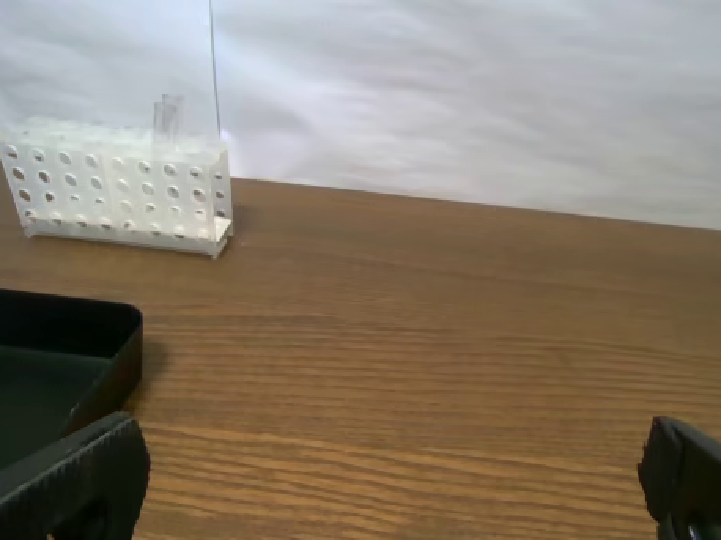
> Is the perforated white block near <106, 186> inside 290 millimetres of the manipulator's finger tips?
no
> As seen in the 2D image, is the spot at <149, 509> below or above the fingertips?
below
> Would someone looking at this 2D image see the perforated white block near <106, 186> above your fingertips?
yes
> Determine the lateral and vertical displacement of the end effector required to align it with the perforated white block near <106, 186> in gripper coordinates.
left: 255 millimetres / down: 59 millimetres
